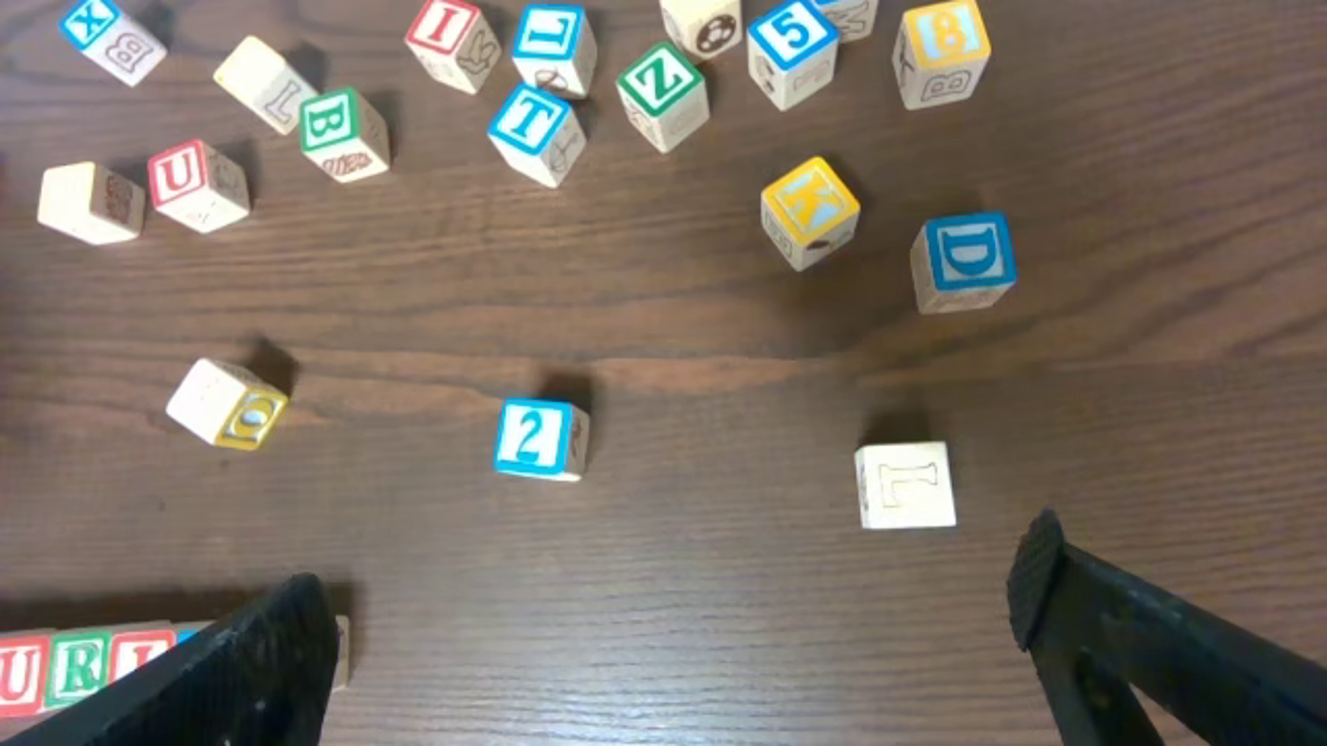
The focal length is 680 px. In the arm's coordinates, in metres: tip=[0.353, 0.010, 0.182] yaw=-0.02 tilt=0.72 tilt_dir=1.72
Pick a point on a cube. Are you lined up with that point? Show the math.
Cube: at (965, 272)
Going straight down, the gripper lands at: (728, 581)
Gap right in the picture ≈ 0.096 m
Gap up in the picture ≈ 0.114 m
Picture right, in the arm's axes = (cos(yaw), sin(yaw)) = (cos(-0.02), sin(-0.02)) = (1.000, -0.020)
Picture up, in the arm's axes = (-sin(yaw), cos(yaw)) = (0.020, 1.000)
Move = gap right * picture right + gap up * picture up = 0.096 * (1.000, -0.020) + 0.114 * (0.020, 1.000) = (0.098, 0.112) m
New position = tip + move = (0.353, 0.010) + (0.098, 0.112) = (0.451, 0.122) m
Distance to move = sqrt(0.098^2 + 0.112^2) = 0.149 m
Lined up (within 0.02 m)? 0.149 >= 0.02, so no
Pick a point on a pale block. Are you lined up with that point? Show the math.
Pale block: at (94, 204)
Going straight down, the gripper lands at: (728, 581)
Gap right in the picture ≈ -0.311 m
Gap up in the picture ≈ 0.179 m
Picture right, in the arm's axes = (cos(yaw), sin(yaw)) = (cos(-0.02), sin(-0.02)) = (1.000, -0.020)
Picture up, in the arm's axes = (-sin(yaw), cos(yaw)) = (0.020, 1.000)
Move = gap right * picture right + gap up * picture up = -0.311 * (1.000, -0.020) + 0.179 * (0.020, 1.000) = (-0.307, 0.185) m
New position = tip + move = (0.353, 0.010) + (-0.307, 0.185) = (0.046, 0.195) m
Distance to move = sqrt((-0.307)^2 + 0.185^2) = 0.358 m
Lined up (within 0.02 m)? 0.358 >= 0.02, so no
